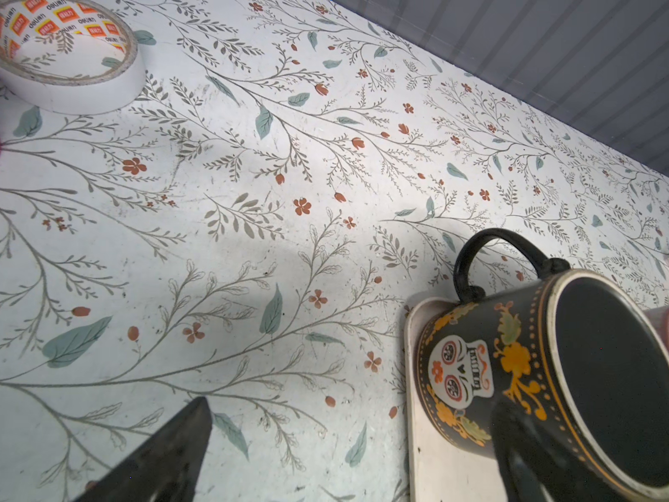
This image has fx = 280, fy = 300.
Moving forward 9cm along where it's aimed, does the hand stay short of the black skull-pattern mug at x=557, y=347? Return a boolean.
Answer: false
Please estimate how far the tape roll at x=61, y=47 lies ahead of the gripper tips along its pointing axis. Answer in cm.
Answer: 21.2
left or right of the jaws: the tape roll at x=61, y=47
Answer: left
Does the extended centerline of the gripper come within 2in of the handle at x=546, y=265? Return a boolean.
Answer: false
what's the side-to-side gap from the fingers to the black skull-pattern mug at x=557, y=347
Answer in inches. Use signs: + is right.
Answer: 3.9
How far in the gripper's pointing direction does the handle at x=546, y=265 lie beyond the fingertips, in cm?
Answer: 9.3
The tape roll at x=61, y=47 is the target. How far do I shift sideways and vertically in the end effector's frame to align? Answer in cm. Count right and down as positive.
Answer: [-22.8, -12.3]
